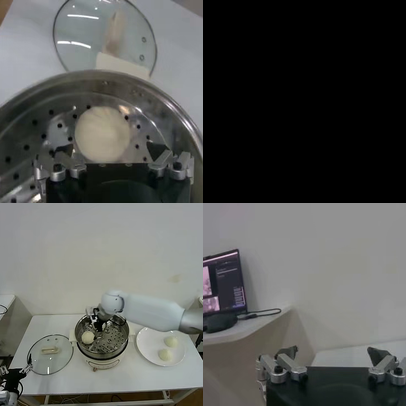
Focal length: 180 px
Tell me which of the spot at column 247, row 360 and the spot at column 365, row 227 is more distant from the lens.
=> Farther: the spot at column 247, row 360
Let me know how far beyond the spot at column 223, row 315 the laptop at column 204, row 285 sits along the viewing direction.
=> The laptop at column 204, row 285 sits 0.291 meters further back.
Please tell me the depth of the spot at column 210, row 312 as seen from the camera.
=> 0.764 meters or so.
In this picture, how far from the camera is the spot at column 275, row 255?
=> Around 0.725 meters.
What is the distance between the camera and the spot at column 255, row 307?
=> 0.775 meters.
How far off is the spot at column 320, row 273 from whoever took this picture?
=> 0.687 meters from the camera.
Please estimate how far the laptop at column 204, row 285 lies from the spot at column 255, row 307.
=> About 0.219 meters apart.
